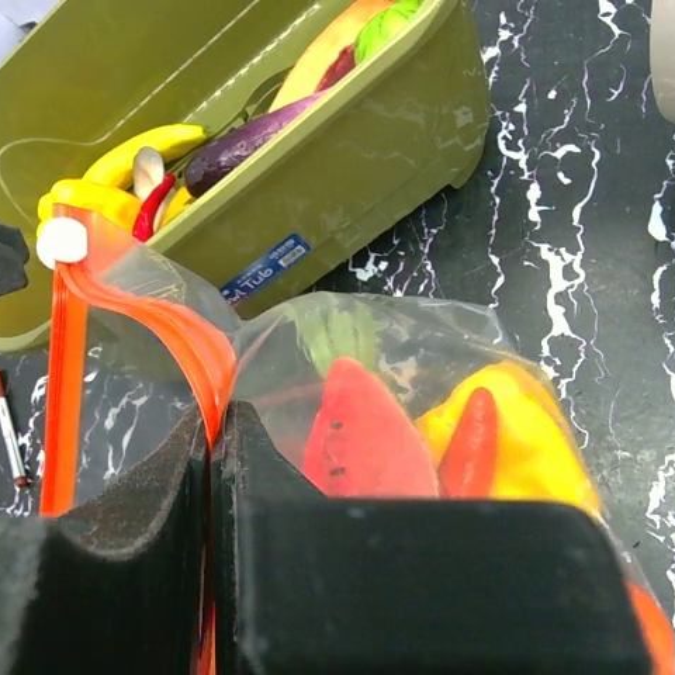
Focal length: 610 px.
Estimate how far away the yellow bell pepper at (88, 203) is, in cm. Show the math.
True span: about 8.2 cm
Opposite edges: (42, 198), (138, 209)
Apparent span = sqrt((138 - 42)^2 + (209 - 198)^2) = 97 px
Distance = focal length * true span / apparent span = 610 * 8.2 / 97 = 51.6 cm
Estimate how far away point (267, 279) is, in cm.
40.6
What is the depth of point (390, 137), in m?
0.338
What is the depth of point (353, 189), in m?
0.363
